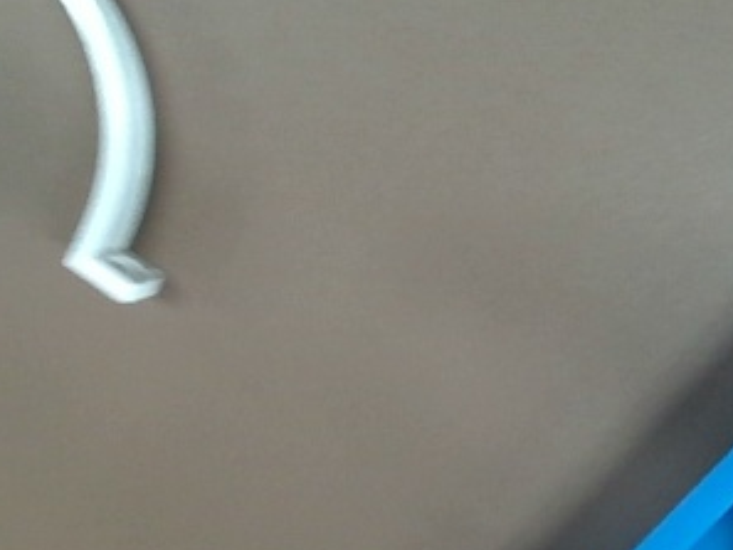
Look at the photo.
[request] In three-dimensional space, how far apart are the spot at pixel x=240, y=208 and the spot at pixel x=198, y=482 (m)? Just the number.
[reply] 0.109
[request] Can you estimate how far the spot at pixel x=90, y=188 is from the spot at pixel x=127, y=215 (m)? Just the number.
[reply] 0.024
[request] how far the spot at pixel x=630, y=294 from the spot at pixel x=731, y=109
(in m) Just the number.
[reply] 0.069
